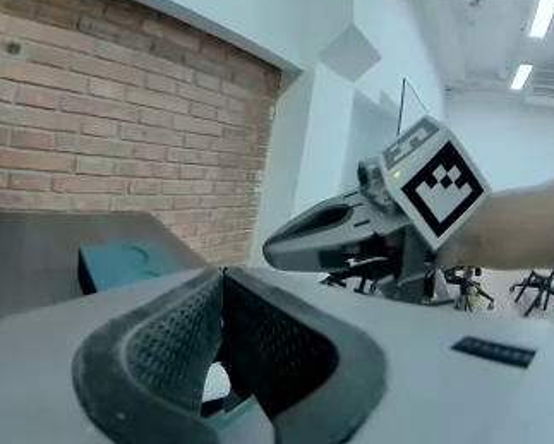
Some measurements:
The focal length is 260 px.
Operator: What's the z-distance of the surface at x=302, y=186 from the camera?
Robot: 1188 millimetres
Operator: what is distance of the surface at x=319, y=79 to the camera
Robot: 1068 millimetres
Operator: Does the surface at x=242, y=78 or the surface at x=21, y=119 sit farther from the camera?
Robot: The surface at x=242, y=78
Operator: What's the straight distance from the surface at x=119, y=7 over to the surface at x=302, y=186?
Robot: 1007 millimetres
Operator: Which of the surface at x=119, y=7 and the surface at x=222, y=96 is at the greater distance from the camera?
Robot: The surface at x=222, y=96
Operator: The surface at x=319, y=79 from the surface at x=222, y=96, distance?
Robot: 477 millimetres
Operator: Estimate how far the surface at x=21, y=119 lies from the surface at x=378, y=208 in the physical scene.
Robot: 788 millimetres
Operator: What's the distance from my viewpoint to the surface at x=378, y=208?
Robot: 222 millimetres
